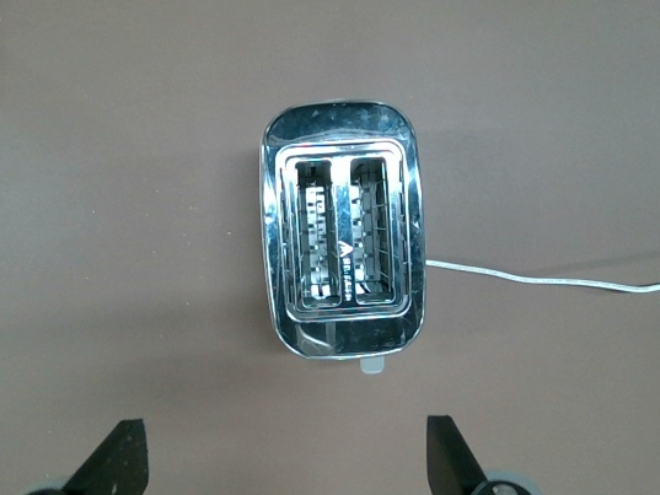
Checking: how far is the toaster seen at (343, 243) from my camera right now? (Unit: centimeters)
45.1
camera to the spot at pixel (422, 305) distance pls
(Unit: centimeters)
45.7
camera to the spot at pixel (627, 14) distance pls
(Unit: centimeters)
62.7
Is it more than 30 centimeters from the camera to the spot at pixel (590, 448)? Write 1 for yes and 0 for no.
1
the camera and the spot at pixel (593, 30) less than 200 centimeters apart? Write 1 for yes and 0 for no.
1
